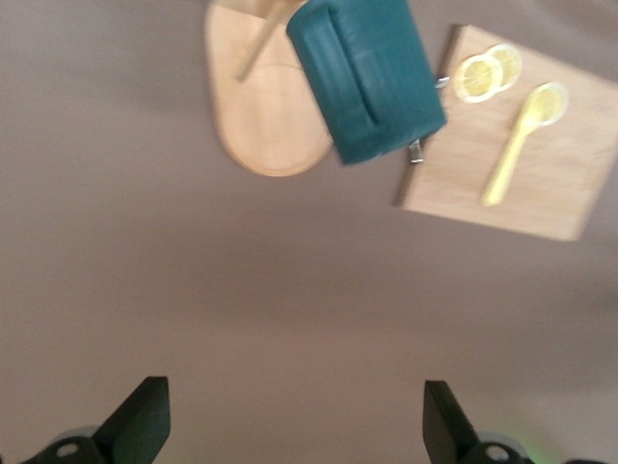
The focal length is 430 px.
- depth margin point (521, 341) over point (261, 225): 20.8 centimetres
- point (549, 141) depth: 61.6 centimetres
- farther-by point (509, 301) vs point (222, 224): 17.9 centimetres
- distant one of point (567, 456), point (39, 146): point (567, 456)
